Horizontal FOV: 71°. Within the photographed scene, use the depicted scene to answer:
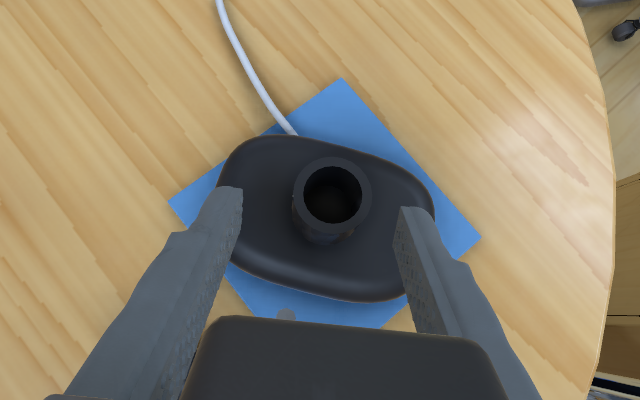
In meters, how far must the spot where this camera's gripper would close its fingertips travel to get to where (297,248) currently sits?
0.043

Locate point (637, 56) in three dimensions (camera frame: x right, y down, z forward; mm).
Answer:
(821, -371, 1171)

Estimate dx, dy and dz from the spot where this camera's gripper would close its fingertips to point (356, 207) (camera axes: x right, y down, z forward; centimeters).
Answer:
(1.6, -0.3, 2.7)

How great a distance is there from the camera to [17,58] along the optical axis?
0.251 m

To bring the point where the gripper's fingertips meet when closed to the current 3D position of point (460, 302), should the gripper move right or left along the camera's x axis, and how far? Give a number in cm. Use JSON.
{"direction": "right", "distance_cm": 3.5}

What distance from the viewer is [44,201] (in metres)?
0.233

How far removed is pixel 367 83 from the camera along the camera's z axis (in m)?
0.265

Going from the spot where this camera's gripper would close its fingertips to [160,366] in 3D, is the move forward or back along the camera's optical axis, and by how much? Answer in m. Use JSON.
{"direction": "back", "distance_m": 0.085}

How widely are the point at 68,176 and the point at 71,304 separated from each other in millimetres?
66

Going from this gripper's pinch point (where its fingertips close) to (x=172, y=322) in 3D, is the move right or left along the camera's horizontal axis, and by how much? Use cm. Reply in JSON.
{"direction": "left", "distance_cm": 3.1}

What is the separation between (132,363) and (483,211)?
0.212 m

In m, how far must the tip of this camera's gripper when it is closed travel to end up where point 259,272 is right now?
0.055

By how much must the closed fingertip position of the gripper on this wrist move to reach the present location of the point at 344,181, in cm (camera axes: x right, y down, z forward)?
(1.1, -1.5, 3.0)

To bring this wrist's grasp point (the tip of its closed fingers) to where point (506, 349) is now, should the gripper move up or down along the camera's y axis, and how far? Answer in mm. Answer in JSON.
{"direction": "down", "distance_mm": 26}

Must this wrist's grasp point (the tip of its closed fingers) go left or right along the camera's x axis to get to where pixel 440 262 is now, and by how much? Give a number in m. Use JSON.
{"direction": "right", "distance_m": 0.034}

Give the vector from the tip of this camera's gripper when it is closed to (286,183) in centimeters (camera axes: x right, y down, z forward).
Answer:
(-1.6, -1.4, 4.6)

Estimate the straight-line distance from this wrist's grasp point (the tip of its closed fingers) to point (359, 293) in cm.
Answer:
5.6

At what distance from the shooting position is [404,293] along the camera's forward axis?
0.701 feet

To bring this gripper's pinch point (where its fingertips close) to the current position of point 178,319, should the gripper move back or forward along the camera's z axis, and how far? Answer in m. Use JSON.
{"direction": "back", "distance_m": 0.073}

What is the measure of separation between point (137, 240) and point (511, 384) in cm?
19.6
